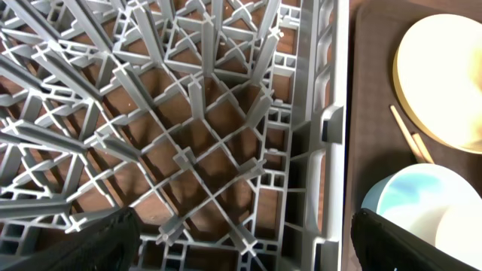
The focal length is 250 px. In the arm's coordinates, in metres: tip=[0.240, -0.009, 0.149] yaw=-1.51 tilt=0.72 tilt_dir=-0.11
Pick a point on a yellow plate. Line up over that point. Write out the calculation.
Yellow plate: pixel (437, 62)
Spot straight below the gripper: (219, 208)
Offset right in the picture ≈ 0.280 m
Offset up in the picture ≈ 0.183 m
Picture right, in the arm's axes = (cos(yaw), sin(yaw)) = (cos(-1.51), sin(-1.51)) = (0.061, -0.998)
Picture up, in the arm's axes = (-sin(yaw), cos(yaw)) = (0.998, 0.061)
Move = offset right · picture right + offset up · picture up = 0.280 · (0.061, -0.998) + 0.183 · (0.998, 0.061) = (0.200, -0.268) m
New position = tip + move = (0.240, -0.009) + (0.200, -0.268) = (0.440, -0.277) m
Distance to move = √(0.200² + (-0.268)²) = 0.334 m
Lined up already (within 0.02 m)? 0.334 ≥ 0.02, so no
